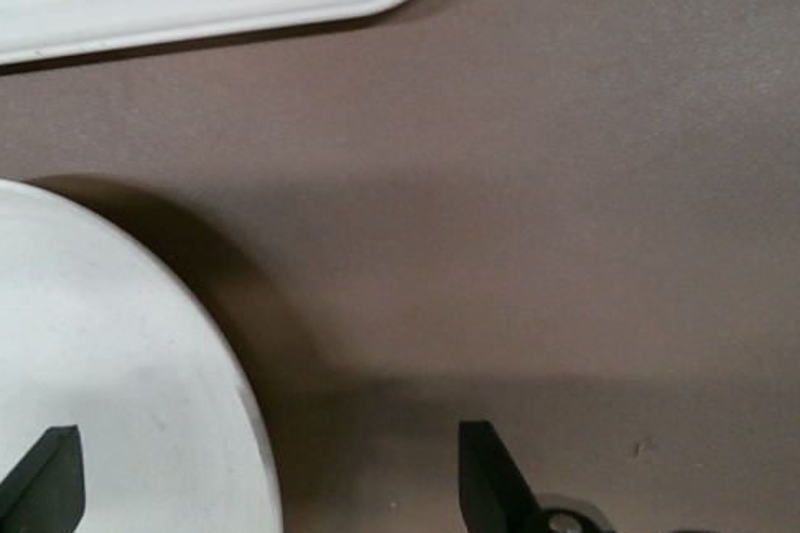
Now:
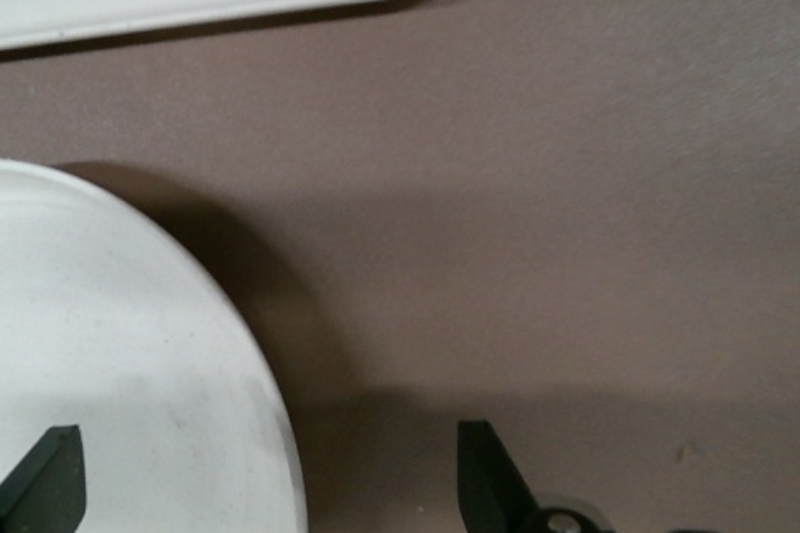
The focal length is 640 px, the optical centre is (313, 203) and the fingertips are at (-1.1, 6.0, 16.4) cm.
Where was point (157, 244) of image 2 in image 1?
[134, 257]
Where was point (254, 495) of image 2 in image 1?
[234, 494]
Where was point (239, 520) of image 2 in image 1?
[220, 518]
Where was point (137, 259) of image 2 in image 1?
[116, 269]
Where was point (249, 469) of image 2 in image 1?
[229, 470]
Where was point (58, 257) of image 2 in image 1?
[41, 268]
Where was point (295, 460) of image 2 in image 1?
[270, 462]
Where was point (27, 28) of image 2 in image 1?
[4, 47]
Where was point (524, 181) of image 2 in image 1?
[487, 191]
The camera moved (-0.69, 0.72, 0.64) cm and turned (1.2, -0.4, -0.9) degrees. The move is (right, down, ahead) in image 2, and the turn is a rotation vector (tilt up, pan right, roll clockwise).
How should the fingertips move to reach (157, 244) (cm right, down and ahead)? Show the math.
Same point in image 1: (134, 257)
Lens distortion: small
Without the rotation = (134, 257) rotated by (-1.2, 0.4, 0.9) degrees = (138, 268)
Disparity in y = 268 − 244 = 24 px
Pixels from centre = 268 − 203 = 65 px
Depth = (focal length × move down − pixels from centre × move ahead) / disparity = (640 × 0.72 − 65 × 0.64) / 24 = (460.8 − 41.6) / 24 = 419.2 / 24 = 17.5 cm
Right of the camera = (x − centre x) × depth / focal length = (157 − 313) × 17.5 / 640 = -4.3 cm
Down from the camera = (y − centre y) × depth / focal length = (244 − 203) × 17.5 / 640 = 1.1 cm
Offset = (right, down, depth) − fingertips = (-4.3, 1.1, 17.5) − (-1.1, 6.0, 16.4) = (-3.2, -4.9, 1.1) cm
Would closing now pinch that exact spot? no
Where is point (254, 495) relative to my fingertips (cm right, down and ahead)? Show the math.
Same point in image 1: (234, 494)
Lens distortion: small
Without the rotation = (234, 494) rotated by (-1.2, 0.4, 0.9) degrees = (233, 509)
Disparity in x = 233 − 254 = -21 px
Pixels from centre = 233 − 313 = -80 px
Depth = (focal length × move right − pixels from centre × move ahead) / disparity = (640 × (-0.69) − (-80) × 0.64) / (-21) = (-441.6 − (-51.2)) / (-21) = -390.4 / (-21) = 18.6 cm
Right of the camera = (x − centre x) × depth / focal length = (254 − 313) × 18.6 / 640 = -1.7 cm
Down from the camera = (y − centre y) × depth / focal length = (495 − 203) × 18.6 / 640 = 8.5 cm
Offset = (right, down, depth) − fingertips = (-1.7, 8.5, 18.6) − (-1.1, 6.0, 16.4) = (-0.6, 2.5, 2.2) cm
Would closing now pinch that exact spot? no
